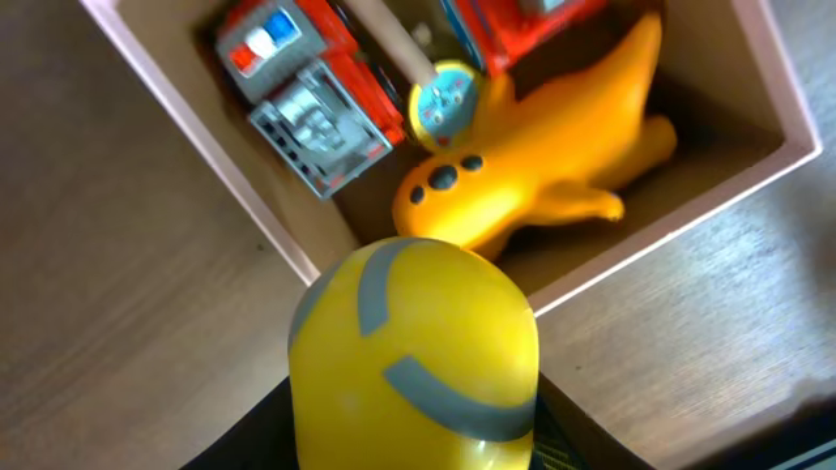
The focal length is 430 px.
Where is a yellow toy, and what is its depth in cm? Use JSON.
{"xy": [413, 346], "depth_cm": 7.2}
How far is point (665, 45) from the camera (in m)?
0.201
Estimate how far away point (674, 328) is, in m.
0.286
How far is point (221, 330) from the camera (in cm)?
29.1
